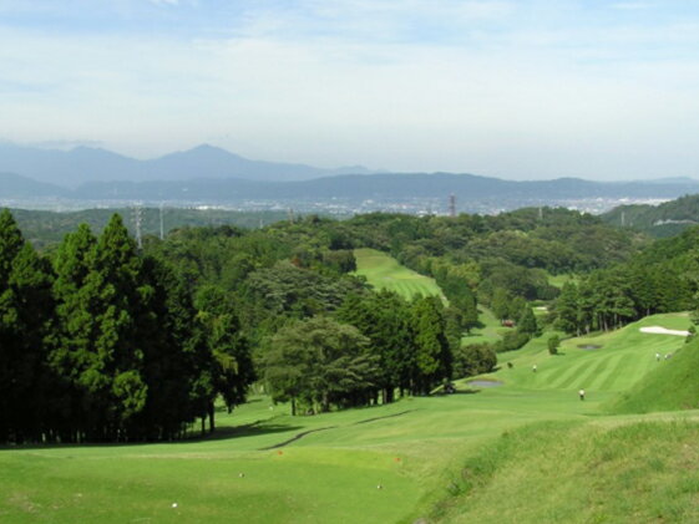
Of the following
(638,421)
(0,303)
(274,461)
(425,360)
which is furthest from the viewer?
(425,360)

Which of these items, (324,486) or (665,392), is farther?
(665,392)

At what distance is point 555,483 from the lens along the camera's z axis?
17.2 metres

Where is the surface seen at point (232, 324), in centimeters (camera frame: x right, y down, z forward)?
(-750, 399, 4776)

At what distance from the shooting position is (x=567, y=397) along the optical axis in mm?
51769

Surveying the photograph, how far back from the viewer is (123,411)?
33685 mm

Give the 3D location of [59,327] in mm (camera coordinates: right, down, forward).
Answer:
(-13044, 2969, 33642)

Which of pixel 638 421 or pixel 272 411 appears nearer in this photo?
pixel 638 421

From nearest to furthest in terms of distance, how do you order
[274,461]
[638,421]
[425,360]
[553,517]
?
[553,517], [638,421], [274,461], [425,360]

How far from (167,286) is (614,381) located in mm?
37984

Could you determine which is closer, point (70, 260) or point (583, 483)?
point (583, 483)

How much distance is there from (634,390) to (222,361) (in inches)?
938

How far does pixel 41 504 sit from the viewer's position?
56.6 feet

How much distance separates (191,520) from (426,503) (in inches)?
235

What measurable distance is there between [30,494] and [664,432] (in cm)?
1520

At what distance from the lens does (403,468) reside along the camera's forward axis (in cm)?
2252

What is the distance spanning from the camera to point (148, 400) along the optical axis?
120 feet

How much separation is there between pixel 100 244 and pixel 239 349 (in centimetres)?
1483

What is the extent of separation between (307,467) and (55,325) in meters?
16.3

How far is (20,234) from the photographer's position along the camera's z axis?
3380 centimetres

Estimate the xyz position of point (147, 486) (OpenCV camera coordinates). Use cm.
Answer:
(-526, 585, 1947)

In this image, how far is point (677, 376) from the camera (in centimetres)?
3796

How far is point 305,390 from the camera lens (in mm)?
51749
